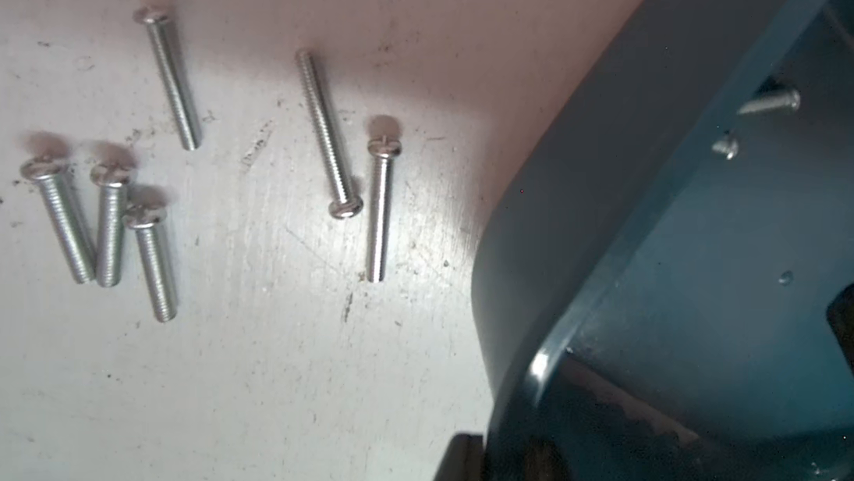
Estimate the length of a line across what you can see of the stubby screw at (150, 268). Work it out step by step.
Real span ≈ 3.4 cm
Edge pixels: (141, 204), (159, 321)
Span in pixels = √((159 − 141)² + (321 − 204)²) = 118 px
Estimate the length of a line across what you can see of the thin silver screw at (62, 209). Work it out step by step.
Real span ≈ 3.1 cm
Edge pixels: (37, 159), (93, 268)
Span in pixels = √((93 − 37)² + (268 − 159)²) = 123 px
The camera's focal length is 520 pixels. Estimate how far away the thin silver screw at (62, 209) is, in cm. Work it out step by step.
Distance = focal length × real span / span in pixels = 520 × 3.1 / 123 = 13.1 cm
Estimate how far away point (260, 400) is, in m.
0.170
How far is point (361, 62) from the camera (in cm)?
13.7
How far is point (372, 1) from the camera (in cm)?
13.2
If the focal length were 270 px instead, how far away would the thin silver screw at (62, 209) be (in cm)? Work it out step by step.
Distance = focal length × real span / span in pixels = 270 × 3.1 / 123 = 6.8 cm
